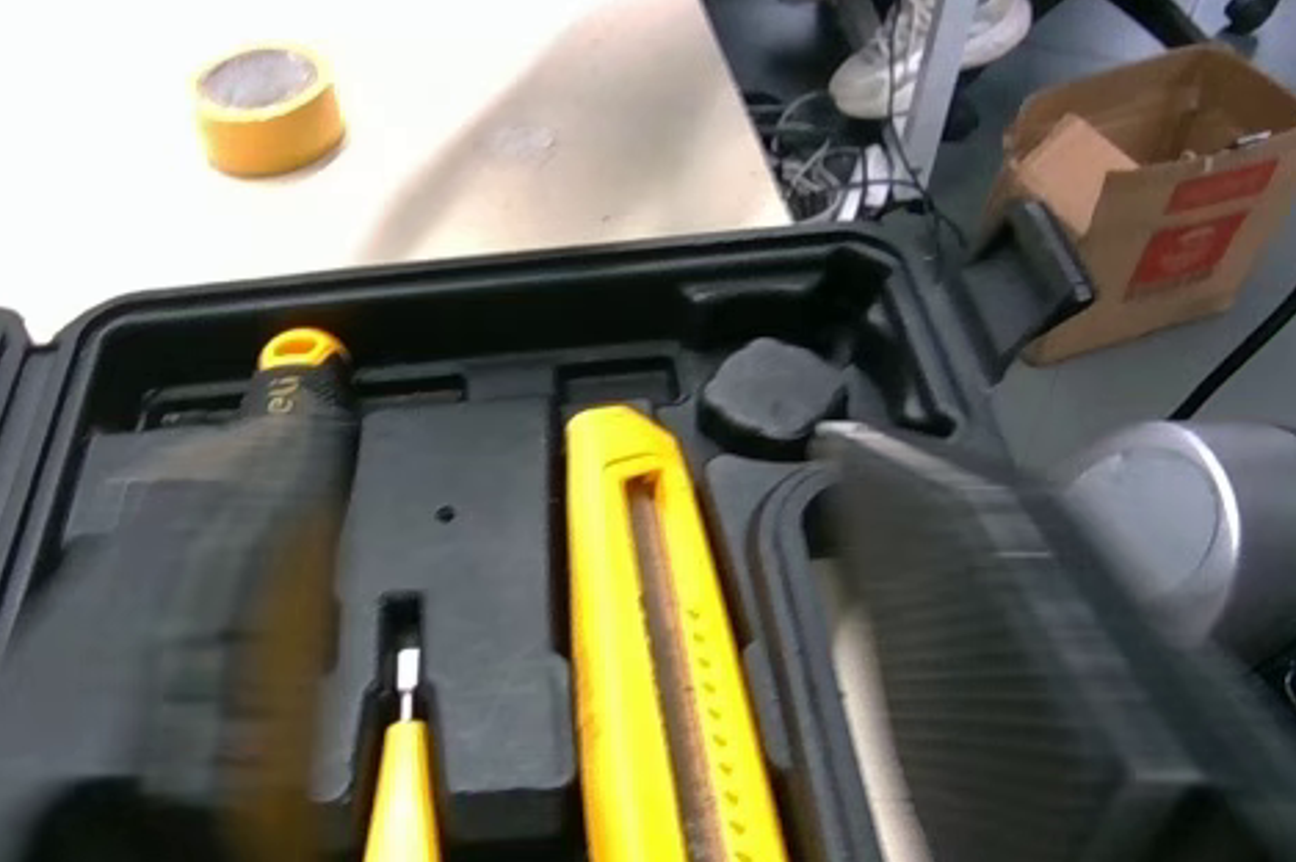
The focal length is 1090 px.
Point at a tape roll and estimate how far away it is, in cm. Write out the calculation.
Pixel: (269, 103)
Opposite edges: (199, 129), (332, 92)
Apparent size = sqrt((332 - 199)^2 + (129 - 92)^2) = 138 px
True size ≈ 4.3 cm
Depth = focal length * true size / apparent size = 1090 * 4.3 / 138 = 34.0 cm
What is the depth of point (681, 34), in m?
0.386
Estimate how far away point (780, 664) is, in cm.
17.5
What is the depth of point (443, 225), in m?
0.320
